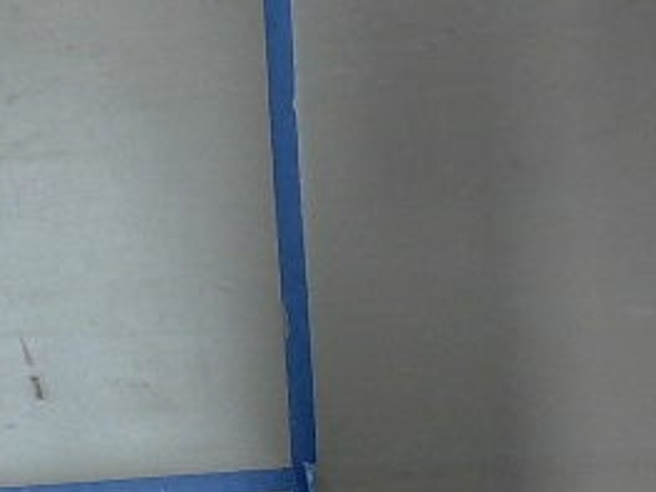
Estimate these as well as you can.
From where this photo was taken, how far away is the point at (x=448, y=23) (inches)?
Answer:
16.7in
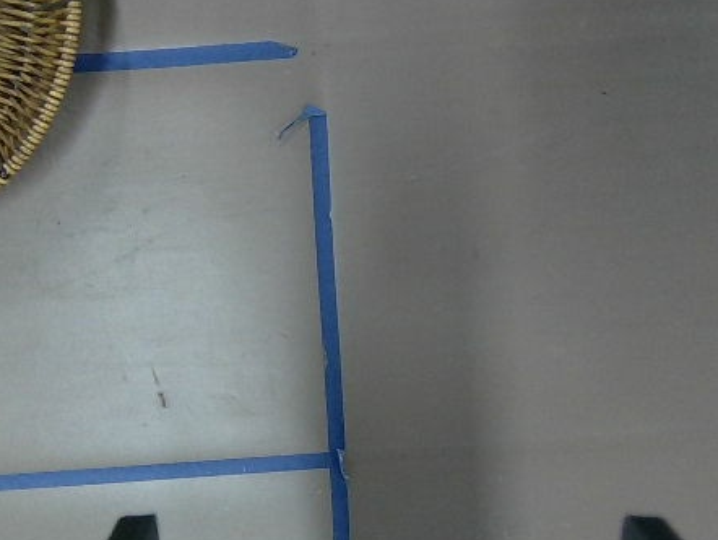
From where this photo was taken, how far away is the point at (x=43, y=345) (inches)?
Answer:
17.0in
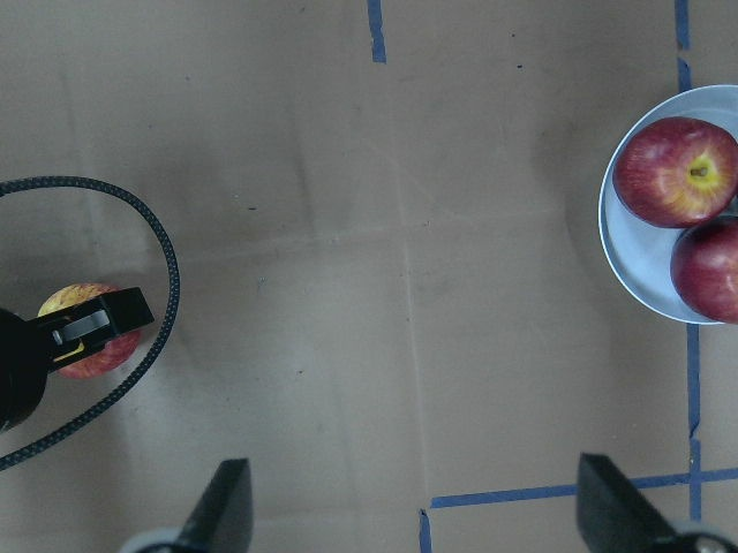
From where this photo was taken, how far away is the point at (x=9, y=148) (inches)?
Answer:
16.8in
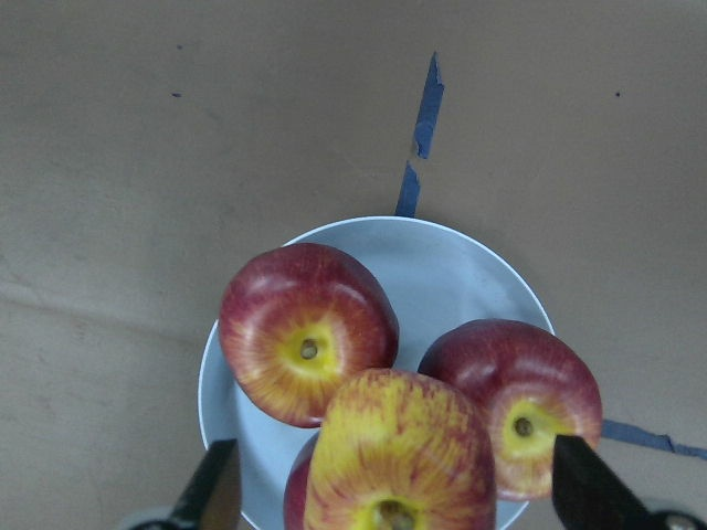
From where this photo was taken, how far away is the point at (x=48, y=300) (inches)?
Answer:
10.5in
